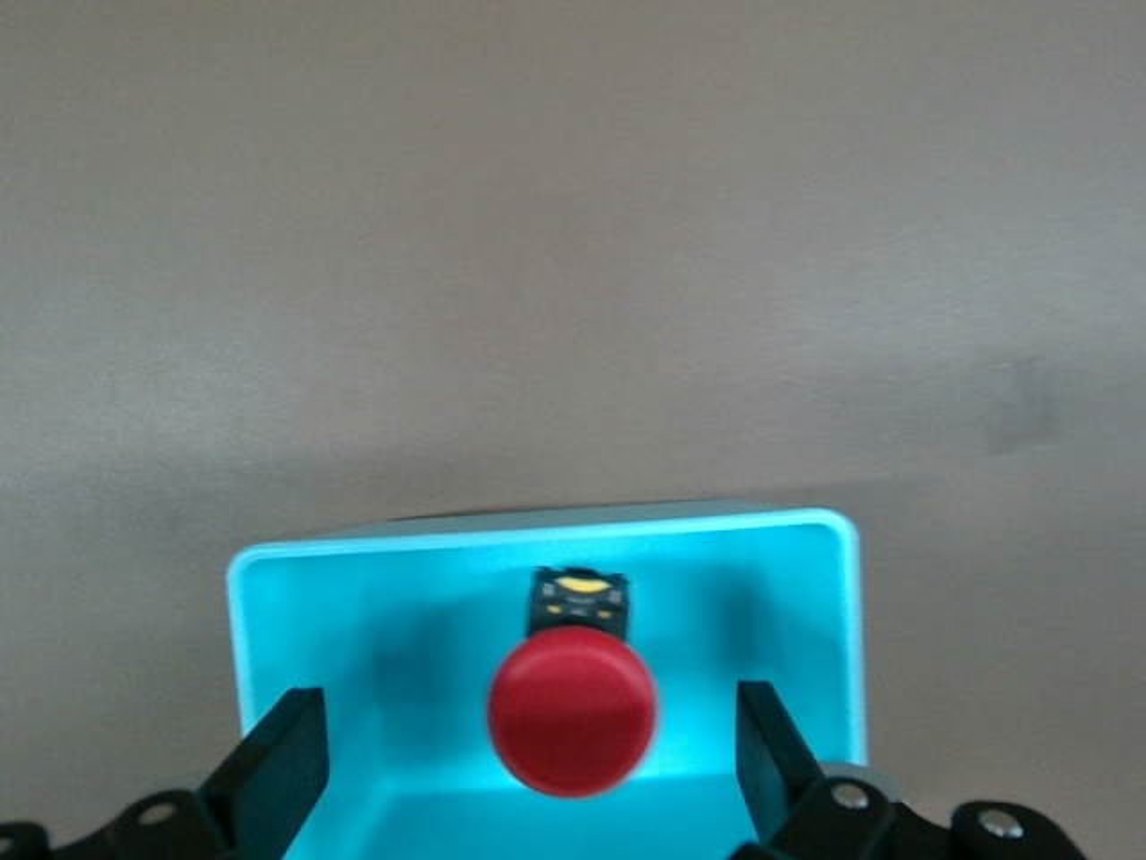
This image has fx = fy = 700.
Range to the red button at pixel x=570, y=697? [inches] Around 5.8 inches.
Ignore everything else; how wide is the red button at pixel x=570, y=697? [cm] Around 3.5 centimetres across.
